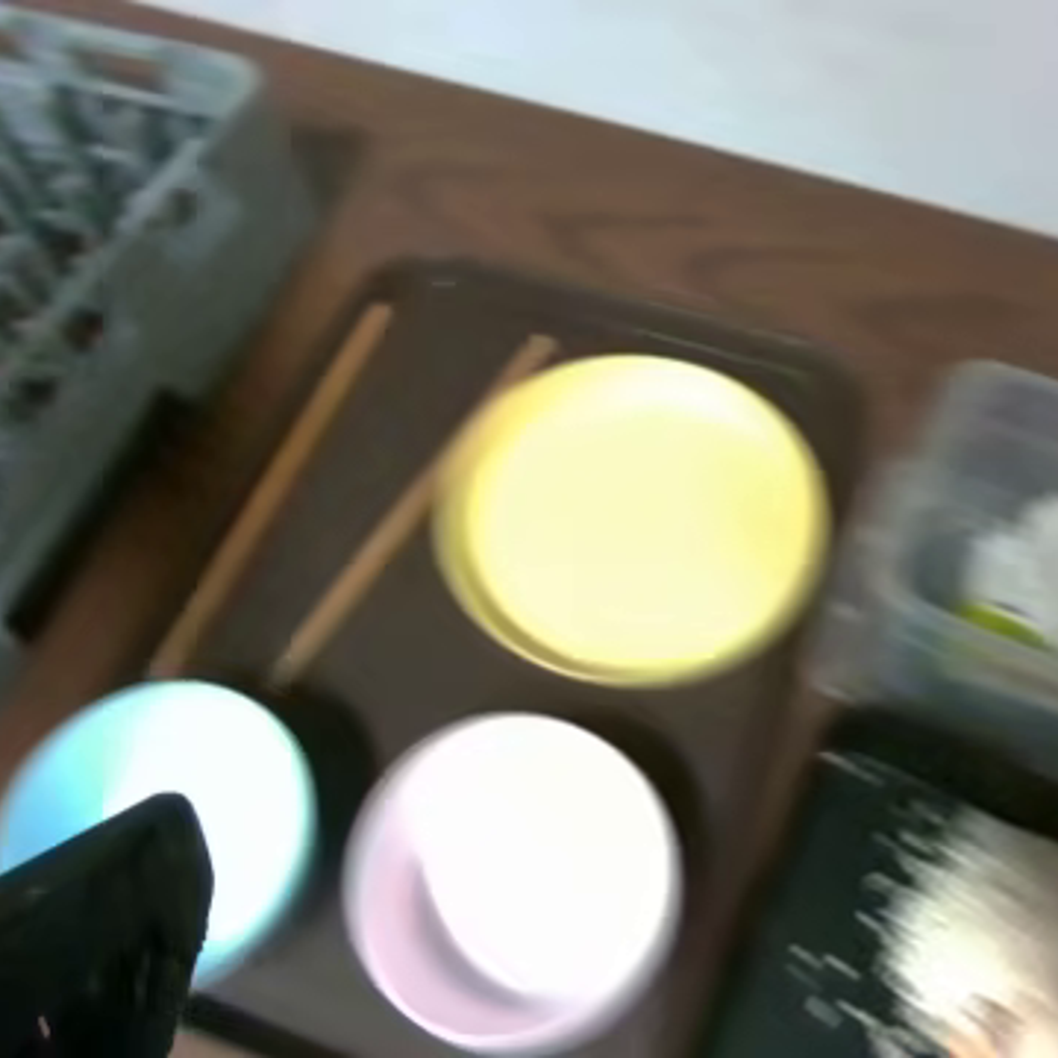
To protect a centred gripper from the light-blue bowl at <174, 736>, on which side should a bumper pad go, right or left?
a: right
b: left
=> b
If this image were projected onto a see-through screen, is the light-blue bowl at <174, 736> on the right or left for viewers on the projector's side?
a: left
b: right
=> a
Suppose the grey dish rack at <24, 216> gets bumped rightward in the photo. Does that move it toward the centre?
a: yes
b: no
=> a
